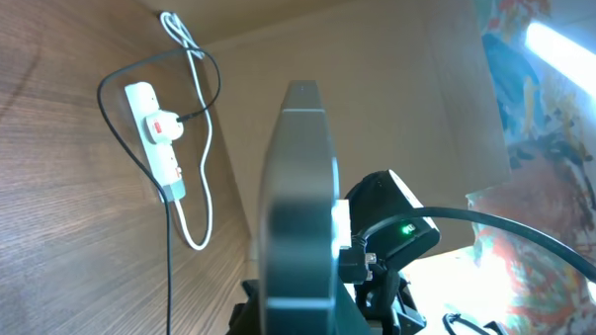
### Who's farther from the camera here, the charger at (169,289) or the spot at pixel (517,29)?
spot at pixel (517,29)

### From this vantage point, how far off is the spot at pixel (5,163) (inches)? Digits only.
11.6

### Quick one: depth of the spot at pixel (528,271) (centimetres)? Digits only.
227.8

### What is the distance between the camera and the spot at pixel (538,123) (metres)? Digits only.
2.175

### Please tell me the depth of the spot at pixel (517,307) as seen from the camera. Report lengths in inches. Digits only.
91.2

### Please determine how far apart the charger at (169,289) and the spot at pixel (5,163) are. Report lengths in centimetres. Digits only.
28.3

